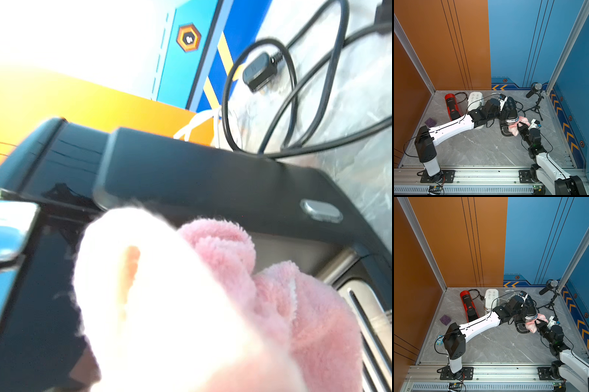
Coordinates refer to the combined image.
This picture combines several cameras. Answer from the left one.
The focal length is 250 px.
* **far object point (364, 242) vs point (283, 183):** Point (283, 183)
* **point (4, 173) distance from point (364, 242):** 216 millimeters
* **depth to point (3, 22):** 458 millimeters
* **point (63, 37) behind point (382, 362) (depth):** 336 millimeters
* **point (11, 135) camera depth:** 615 millimeters
* **depth of point (4, 173):** 130 millimeters
* **distance from point (283, 183) to point (382, 362):** 121 millimeters
